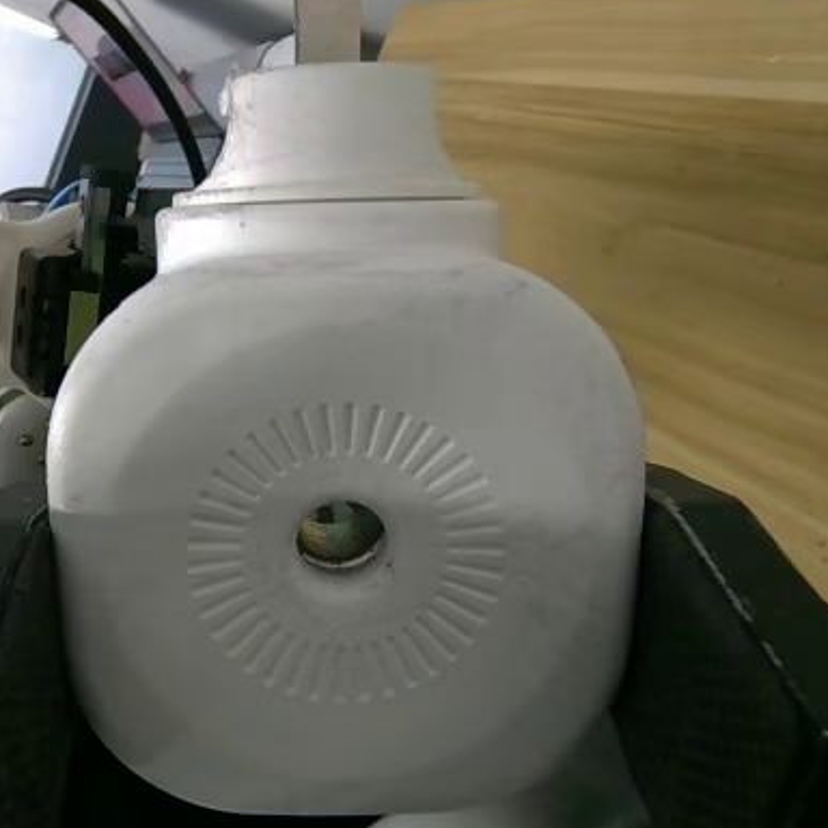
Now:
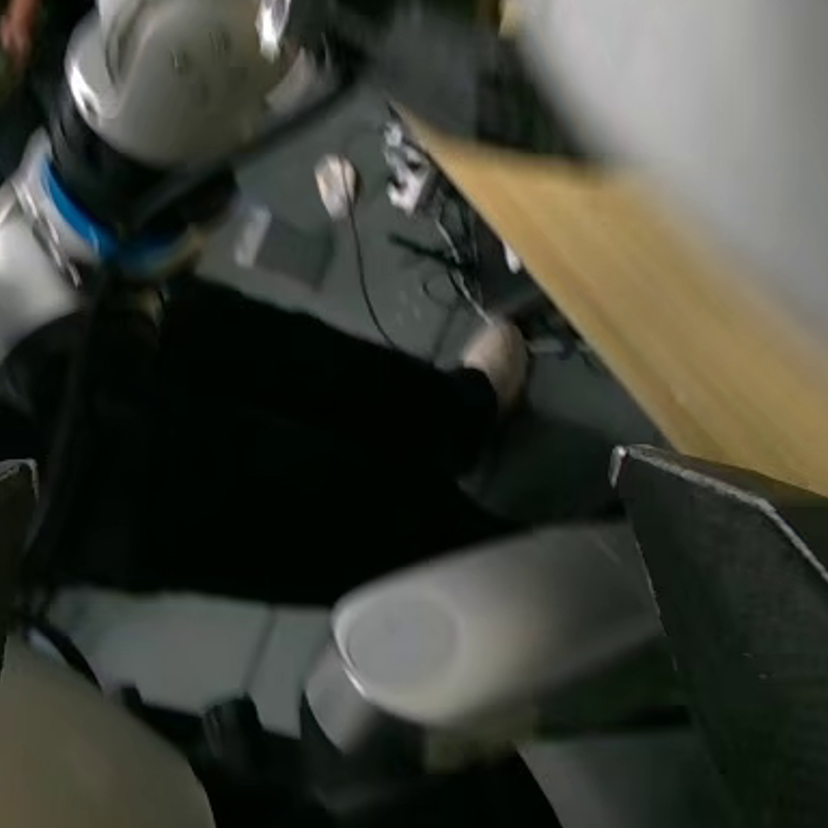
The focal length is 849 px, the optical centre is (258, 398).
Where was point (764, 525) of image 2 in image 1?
on the gripper
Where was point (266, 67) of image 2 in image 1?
hidden
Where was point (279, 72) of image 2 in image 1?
hidden
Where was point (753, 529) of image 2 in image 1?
on the gripper
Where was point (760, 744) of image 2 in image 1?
on the gripper
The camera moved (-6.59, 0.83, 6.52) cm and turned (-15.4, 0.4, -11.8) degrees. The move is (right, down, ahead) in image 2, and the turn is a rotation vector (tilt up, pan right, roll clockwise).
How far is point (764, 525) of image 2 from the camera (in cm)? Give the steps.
Same point in image 1: it moves with the camera, so can't triangulate
Depth ~ 7.3 cm
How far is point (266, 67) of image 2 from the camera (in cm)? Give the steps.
Same point in image 1: hidden, so can't triangulate
Depth ~ 23.4 cm
